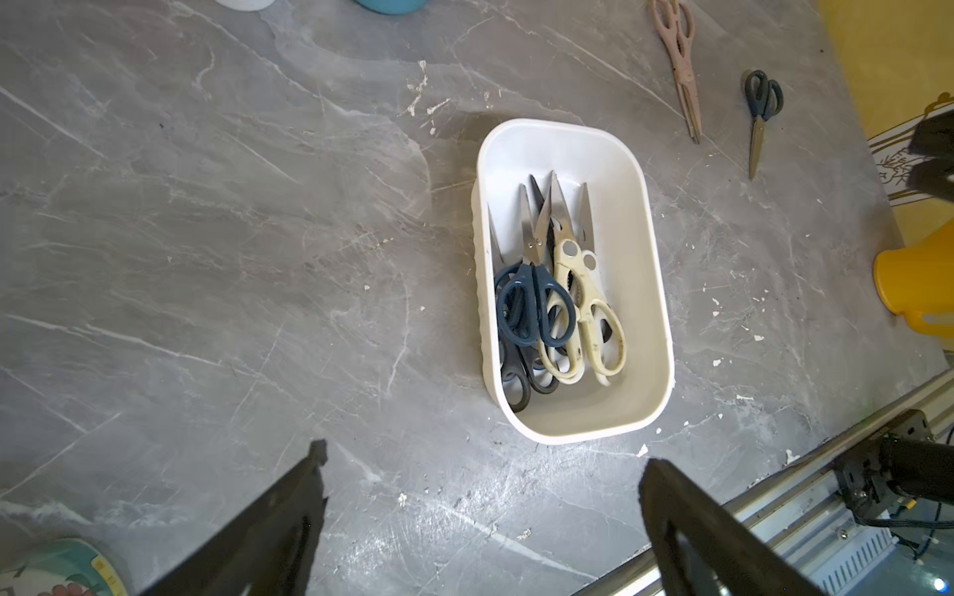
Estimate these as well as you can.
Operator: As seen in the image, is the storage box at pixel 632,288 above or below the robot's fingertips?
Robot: above
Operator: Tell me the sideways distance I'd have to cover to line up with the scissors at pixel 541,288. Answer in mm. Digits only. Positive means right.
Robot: 53
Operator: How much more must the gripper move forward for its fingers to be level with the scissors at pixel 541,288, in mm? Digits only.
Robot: 193
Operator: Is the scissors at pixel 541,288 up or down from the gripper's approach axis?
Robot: down
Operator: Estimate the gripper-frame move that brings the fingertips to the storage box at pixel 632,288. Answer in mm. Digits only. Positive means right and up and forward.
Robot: (145, -55, 220)
